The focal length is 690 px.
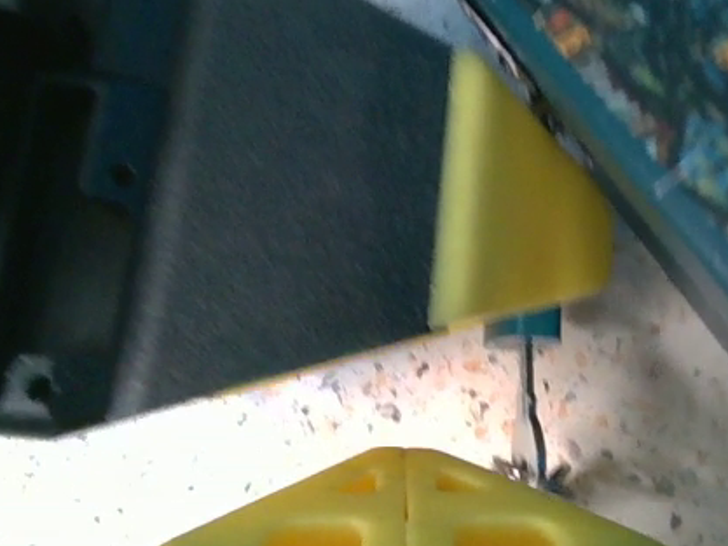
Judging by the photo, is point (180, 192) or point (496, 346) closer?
point (180, 192)

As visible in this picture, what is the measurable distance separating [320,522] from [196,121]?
1.81 inches

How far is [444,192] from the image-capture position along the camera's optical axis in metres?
0.081

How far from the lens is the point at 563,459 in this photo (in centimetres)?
13.1

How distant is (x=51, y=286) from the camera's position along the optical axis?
83 millimetres

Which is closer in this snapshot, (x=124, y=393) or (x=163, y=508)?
(x=124, y=393)

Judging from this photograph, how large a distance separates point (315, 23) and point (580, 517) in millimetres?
63

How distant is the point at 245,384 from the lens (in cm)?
7.6

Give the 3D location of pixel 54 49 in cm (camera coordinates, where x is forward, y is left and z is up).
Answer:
(8.1, 3.7, 2.7)

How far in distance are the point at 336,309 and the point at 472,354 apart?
7.8cm

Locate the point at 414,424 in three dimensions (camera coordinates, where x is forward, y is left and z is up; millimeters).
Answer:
(151, -11, -33)

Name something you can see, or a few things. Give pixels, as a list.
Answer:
- padlock [526,325]
- thin key [533,389]

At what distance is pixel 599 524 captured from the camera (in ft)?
0.230

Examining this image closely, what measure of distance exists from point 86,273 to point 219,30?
0.109ft

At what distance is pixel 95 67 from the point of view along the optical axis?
0.275ft

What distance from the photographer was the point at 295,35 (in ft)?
0.264

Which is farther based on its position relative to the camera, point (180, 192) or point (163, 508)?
point (163, 508)

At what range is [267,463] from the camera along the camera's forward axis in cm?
16.9
